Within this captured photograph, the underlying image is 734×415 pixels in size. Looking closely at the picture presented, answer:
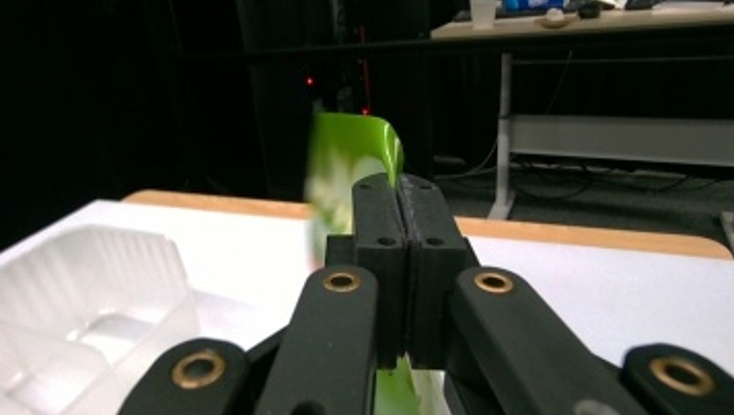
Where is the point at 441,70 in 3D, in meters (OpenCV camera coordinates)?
(0.334, -0.620, 2.018)

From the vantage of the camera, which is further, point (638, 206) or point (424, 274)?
point (638, 206)

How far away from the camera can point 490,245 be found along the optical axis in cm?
44.3

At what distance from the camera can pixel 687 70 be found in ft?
5.09

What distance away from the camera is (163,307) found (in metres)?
0.39

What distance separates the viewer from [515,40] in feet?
3.40

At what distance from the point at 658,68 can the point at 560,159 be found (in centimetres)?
57.7

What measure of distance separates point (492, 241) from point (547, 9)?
1107 mm

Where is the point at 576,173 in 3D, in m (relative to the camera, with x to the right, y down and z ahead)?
(0.970, -0.158, 2.090)

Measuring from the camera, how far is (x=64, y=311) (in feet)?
1.26

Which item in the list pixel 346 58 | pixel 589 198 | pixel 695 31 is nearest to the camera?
pixel 695 31

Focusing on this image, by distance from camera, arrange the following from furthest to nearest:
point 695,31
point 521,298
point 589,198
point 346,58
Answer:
1. point 589,198
2. point 346,58
3. point 695,31
4. point 521,298

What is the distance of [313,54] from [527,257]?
964 millimetres

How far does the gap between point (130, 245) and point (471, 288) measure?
1.222 ft

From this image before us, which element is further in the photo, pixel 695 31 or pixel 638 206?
pixel 638 206

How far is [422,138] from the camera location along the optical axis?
190.5cm

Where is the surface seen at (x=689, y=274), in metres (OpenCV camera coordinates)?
(0.268, 0.055, 0.378)

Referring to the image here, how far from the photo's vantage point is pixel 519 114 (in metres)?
1.71

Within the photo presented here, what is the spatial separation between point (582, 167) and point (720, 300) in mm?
1875

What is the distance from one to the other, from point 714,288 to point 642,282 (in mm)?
50

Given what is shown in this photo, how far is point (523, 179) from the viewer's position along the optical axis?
2092mm

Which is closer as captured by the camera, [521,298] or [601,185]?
[521,298]

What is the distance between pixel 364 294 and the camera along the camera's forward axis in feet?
0.23
